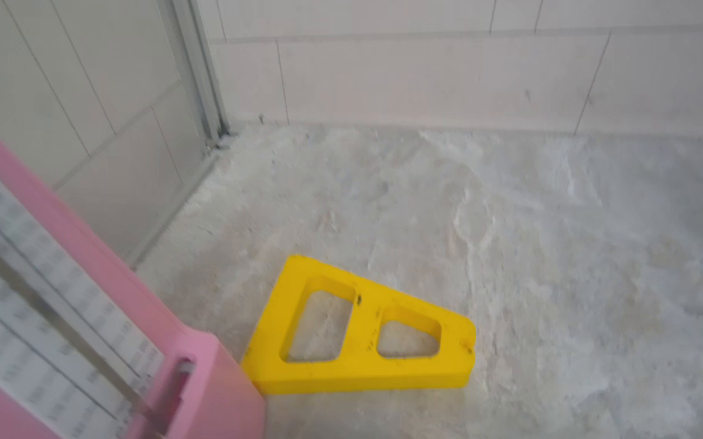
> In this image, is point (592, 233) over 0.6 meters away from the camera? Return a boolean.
false
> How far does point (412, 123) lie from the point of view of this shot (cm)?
Depth: 42.4 centimeters.
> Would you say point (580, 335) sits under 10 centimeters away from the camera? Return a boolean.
false
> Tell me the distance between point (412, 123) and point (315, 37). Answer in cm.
Approximately 13.2 centimeters.
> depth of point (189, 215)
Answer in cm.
Approximately 33.1 centimeters.
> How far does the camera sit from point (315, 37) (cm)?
I'd say 43.2 centimeters.
